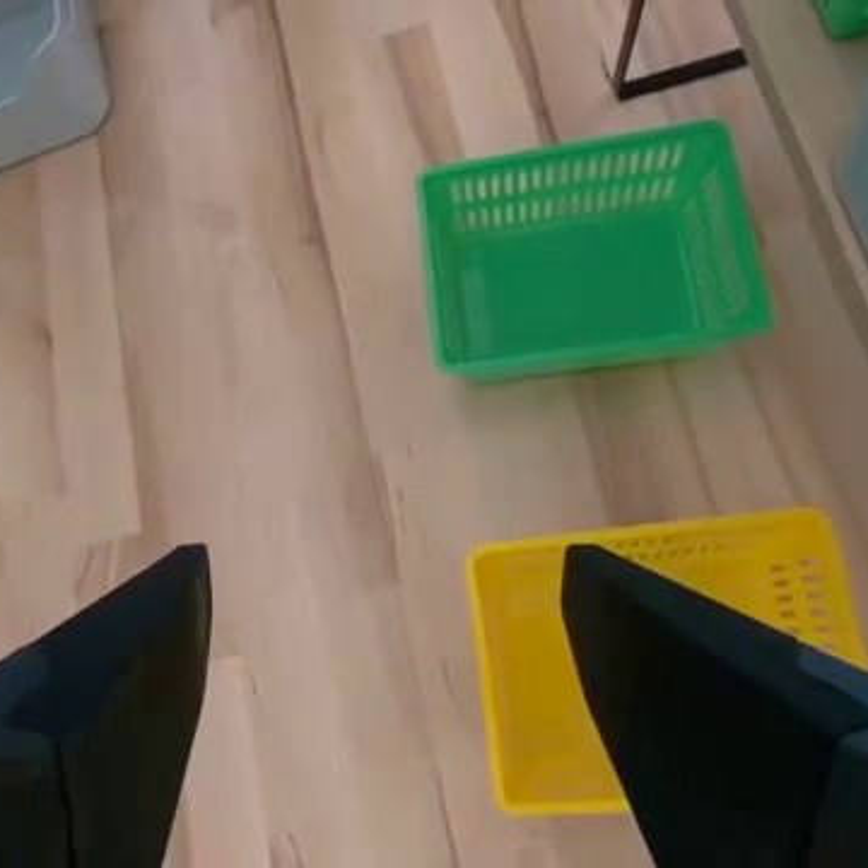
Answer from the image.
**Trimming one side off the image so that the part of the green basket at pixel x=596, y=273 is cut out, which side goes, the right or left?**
right

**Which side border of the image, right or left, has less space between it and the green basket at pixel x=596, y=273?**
right

